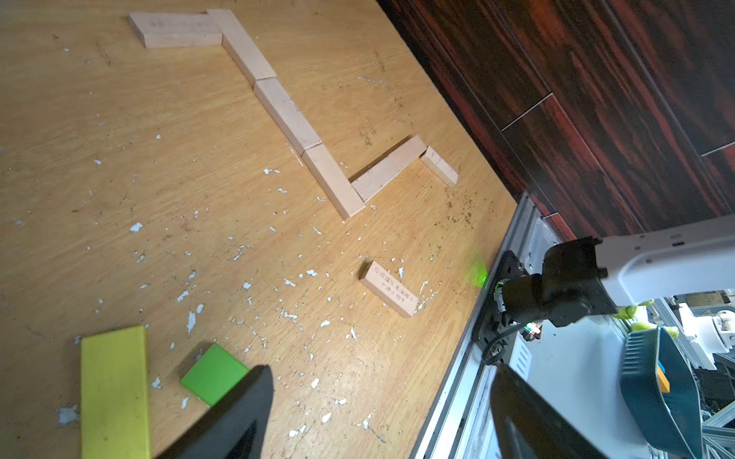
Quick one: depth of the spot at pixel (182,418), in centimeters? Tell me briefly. From where the picture was taken, the spot at pixel (182,418) is about 18.2 centimeters away.
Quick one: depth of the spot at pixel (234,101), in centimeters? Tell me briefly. From where the picture was taken, the spot at pixel (234,101) is about 28.4 centimeters away.
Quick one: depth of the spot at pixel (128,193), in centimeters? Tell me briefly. From where the picture was taken, the spot at pixel (128,193) is about 20.6 centimeters away.
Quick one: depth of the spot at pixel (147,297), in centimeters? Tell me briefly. From where the picture was taken, the spot at pixel (147,297) is about 19.2 centimeters away.
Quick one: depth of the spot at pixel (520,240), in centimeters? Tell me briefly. From where the picture was taken, the spot at pixel (520,240) is about 52.7 centimeters away.
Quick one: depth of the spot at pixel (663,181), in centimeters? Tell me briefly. From where the picture was taken, the spot at pixel (663,181) is about 47.7 centimeters away.
